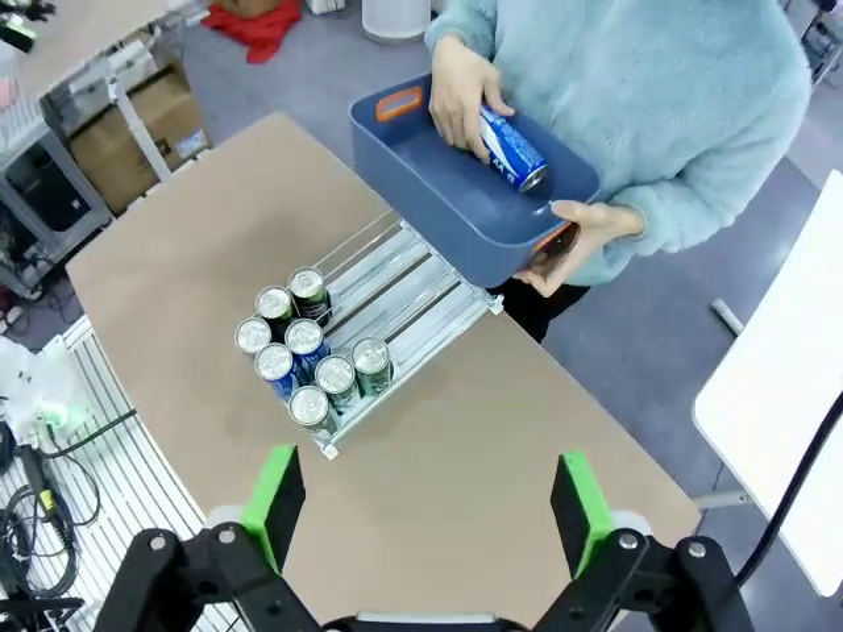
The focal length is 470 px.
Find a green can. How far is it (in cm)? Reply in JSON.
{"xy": [370, 354], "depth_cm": 61.6}
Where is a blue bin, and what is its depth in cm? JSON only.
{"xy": [472, 237], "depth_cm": 49.9}
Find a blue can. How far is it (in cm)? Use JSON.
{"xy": [514, 157], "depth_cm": 57.7}
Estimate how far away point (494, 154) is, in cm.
59.0
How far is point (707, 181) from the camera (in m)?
0.533
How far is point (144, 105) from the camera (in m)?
1.658
